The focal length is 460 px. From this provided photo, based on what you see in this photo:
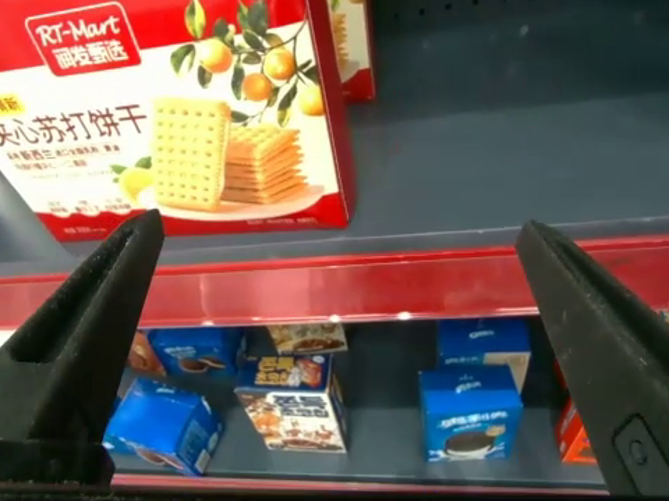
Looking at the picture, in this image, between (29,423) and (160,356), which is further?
(160,356)

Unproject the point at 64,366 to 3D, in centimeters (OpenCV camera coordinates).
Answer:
(-4.6, 2.0, 7.4)

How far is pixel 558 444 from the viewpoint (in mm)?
545

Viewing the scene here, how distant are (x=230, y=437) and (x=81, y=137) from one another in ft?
1.58

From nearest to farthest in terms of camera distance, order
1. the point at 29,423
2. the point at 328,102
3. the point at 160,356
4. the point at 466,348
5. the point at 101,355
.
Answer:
the point at 29,423
the point at 101,355
the point at 328,102
the point at 466,348
the point at 160,356

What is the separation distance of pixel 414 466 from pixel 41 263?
46.4cm

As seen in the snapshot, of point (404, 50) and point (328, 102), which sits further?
point (404, 50)

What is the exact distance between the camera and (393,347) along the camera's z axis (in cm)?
65.8

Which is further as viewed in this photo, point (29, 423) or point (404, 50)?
point (404, 50)

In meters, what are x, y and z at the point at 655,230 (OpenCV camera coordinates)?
(0.159, -0.010, 0.237)

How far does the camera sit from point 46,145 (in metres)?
0.23

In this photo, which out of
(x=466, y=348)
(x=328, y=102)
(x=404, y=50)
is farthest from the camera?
(x=466, y=348)

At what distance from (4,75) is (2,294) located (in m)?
0.15

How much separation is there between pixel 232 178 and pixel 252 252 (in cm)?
4.5

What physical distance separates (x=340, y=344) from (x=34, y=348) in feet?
1.94

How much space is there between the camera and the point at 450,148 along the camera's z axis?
30.1 centimetres

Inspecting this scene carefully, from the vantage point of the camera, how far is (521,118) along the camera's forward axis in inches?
12.28

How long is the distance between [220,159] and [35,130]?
0.324 feet

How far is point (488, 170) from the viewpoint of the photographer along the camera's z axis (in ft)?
0.92

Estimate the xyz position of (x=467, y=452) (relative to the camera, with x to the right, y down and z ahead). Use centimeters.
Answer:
(15.2, 23.3, 53.1)

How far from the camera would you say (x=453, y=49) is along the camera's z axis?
1.294 feet

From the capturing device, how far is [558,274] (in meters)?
0.11

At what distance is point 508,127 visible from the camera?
308 millimetres
